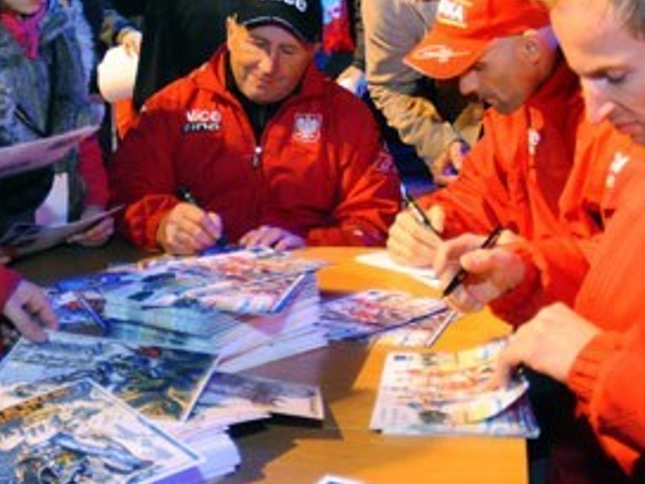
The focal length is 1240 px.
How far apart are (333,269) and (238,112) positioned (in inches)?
29.6

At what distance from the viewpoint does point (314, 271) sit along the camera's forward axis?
7.41ft

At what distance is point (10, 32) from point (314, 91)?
82 centimetres

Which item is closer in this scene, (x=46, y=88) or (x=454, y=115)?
(x=46, y=88)

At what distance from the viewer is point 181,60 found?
3.92 metres

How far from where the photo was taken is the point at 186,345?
2.03 meters

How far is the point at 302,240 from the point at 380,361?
0.92 m

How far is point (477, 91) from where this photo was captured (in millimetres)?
2742

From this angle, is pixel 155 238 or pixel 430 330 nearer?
pixel 430 330

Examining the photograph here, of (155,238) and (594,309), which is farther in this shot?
(155,238)

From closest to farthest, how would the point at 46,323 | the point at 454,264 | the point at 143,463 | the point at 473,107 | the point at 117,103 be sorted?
the point at 143,463
the point at 46,323
the point at 454,264
the point at 473,107
the point at 117,103

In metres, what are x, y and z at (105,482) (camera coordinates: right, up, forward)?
(-0.26, -0.29, 1.47)

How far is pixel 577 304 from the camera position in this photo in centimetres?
199

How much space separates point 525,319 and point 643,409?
725 millimetres

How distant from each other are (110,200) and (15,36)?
493mm

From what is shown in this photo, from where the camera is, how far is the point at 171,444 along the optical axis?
1.55 meters

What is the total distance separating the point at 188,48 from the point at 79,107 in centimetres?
73

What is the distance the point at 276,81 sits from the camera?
3231mm

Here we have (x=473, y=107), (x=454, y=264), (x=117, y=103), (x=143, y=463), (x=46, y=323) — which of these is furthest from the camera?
(x=117, y=103)

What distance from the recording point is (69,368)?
1.88m

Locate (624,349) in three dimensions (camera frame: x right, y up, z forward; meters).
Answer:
(0.37, -0.13, 1.59)

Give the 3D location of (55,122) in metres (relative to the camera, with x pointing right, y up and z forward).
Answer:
(-0.71, 0.32, 3.22)

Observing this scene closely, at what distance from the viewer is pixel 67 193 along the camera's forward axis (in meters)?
3.05
